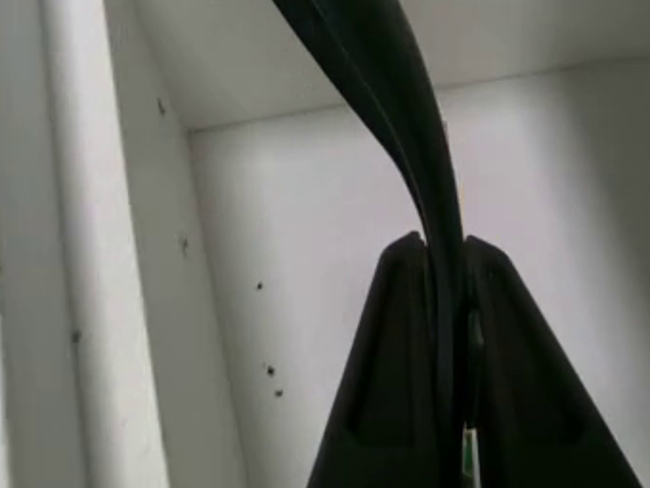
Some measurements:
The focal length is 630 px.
The camera's distance to the surface at [71, 25] comes out to 19.0cm.
The camera's distance to the surface at [486, 58] comes out to 30.6cm.
The camera's distance to the surface at [572, 230] comes out to 29.6cm.
